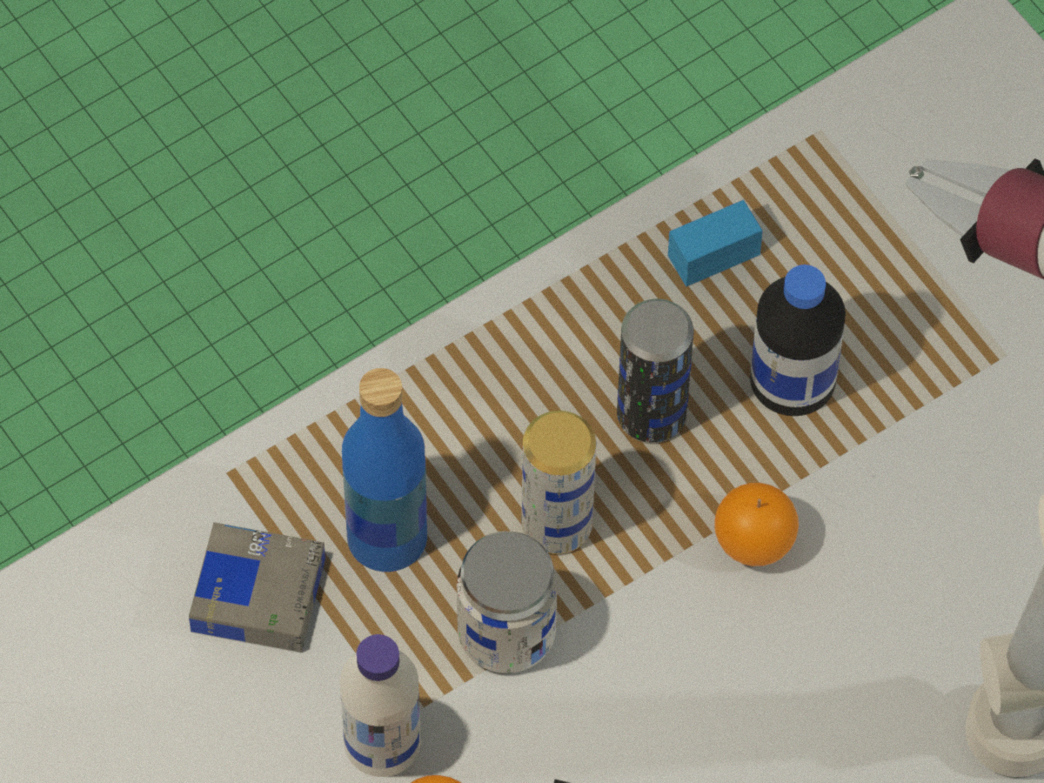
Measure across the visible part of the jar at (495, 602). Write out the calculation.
True span ≈ 7.1 cm
Edges: (457, 602), (556, 602)
Apparent span = 556 - 457 = 99 px
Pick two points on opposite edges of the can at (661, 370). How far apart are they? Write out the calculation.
True span ≈ 5.2 cm
Edges: (619, 368), (690, 372)
Apparent span = sqrt((690 - 619)^2 + (372 - 368)^2) = 71 px
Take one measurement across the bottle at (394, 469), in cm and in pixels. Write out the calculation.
True span ≈ 5.9 cm
Edges: (343, 471), (425, 468)
Apparent span = sqrt((425 - 343)^2 + (471 - 468)^2) = 82 px
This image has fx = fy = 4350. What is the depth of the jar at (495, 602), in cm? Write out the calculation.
Distance from the camera = focal length * true span / apparent span = 4350 * 7.1 / 99 = 312.0 cm
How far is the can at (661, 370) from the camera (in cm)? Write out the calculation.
Distance from the camera = focal length * true span / apparent span = 4350 * 5.2 / 71 = 318.6 cm
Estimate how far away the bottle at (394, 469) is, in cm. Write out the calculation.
Distance from the camera = focal length * true span / apparent span = 4350 * 5.9 / 82 = 313.0 cm
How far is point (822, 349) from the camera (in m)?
3.213
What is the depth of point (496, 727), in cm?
317.0
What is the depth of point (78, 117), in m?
4.185
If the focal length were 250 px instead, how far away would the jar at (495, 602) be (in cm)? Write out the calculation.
Distance from the camera = focal length * true span / apparent span = 250 * 7.1 / 99 = 17.9 cm
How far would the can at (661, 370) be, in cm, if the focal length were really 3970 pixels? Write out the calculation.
Distance from the camera = focal length * true span / apparent span = 3970 * 5.2 / 71 = 290.8 cm
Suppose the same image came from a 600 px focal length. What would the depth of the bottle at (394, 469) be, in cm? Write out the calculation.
Distance from the camera = focal length * true span / apparent span = 600 * 5.9 / 82 = 43.2 cm
